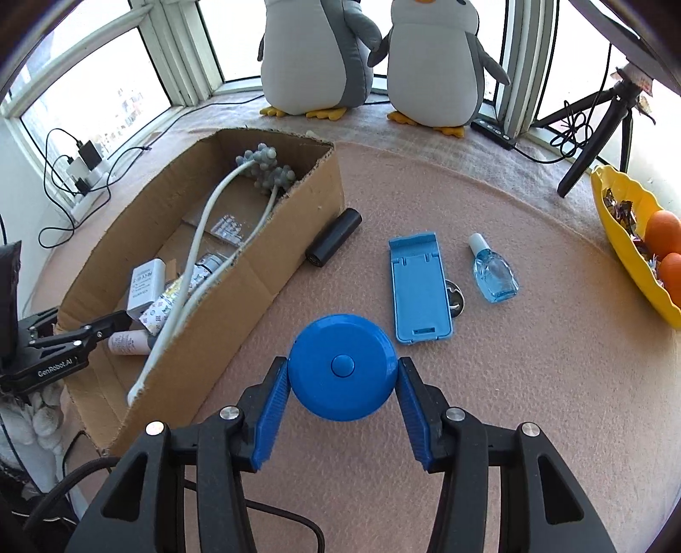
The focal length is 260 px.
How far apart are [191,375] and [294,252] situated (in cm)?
10.4

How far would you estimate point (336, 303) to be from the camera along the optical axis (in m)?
0.181

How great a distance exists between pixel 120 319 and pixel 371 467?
235mm

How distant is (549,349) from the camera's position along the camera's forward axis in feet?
0.479

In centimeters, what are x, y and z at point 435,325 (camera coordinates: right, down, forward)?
(5.8, 1.8, 15.5)

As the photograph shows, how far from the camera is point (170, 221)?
0.226 m

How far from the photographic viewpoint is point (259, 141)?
0.656 ft

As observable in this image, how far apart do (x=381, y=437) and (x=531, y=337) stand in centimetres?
12.6

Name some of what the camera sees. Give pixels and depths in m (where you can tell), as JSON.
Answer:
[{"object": "tripod", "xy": [600, 131]}, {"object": "round blue tape measure", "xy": [341, 340], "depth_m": 0.112}, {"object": "black cylinder", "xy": [334, 243], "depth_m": 0.191}, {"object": "blue phone stand", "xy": [419, 289], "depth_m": 0.168}, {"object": "cardboard box", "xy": [273, 264], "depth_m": 0.159}, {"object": "small blue bottle", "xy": [494, 272], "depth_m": 0.165}]

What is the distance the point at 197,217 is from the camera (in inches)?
9.10

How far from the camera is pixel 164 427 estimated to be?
64 mm

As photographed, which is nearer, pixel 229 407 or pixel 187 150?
pixel 229 407

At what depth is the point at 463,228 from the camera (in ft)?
0.655

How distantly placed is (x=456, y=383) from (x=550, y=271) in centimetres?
13.3

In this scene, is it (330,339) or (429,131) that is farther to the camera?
(429,131)

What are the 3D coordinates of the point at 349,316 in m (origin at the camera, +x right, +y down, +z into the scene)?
(0.003, 0.009, 0.116)

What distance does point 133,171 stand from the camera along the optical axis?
0.354 meters

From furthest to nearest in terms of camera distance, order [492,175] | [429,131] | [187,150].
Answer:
[429,131] → [492,175] → [187,150]
